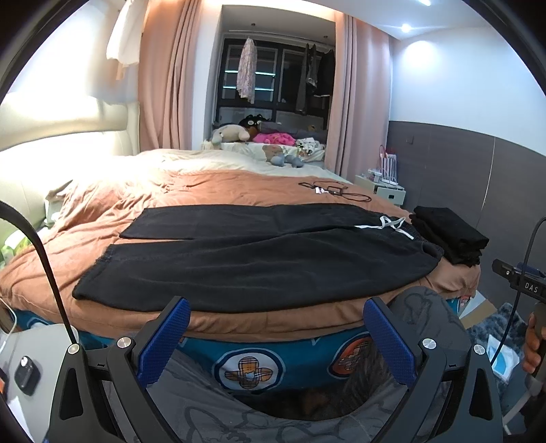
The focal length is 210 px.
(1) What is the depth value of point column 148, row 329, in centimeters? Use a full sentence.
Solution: Point column 148, row 329 has a depth from the camera of 7.3 centimeters.
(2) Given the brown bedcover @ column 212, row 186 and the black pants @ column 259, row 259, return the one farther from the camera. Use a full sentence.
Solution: Comparing the black pants @ column 259, row 259 and the brown bedcover @ column 212, row 186, the more distant object is the brown bedcover.
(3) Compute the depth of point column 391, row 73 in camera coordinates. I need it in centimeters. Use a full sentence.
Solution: The depth of point column 391, row 73 is 158.3 centimeters.
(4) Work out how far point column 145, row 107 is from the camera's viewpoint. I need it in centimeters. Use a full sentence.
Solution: Point column 145, row 107 sits 134.1 centimeters from the camera.
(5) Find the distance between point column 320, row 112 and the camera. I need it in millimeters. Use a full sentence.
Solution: From where the picture was taken, point column 320, row 112 is about 2545 millimeters away.
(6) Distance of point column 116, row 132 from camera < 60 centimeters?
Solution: No
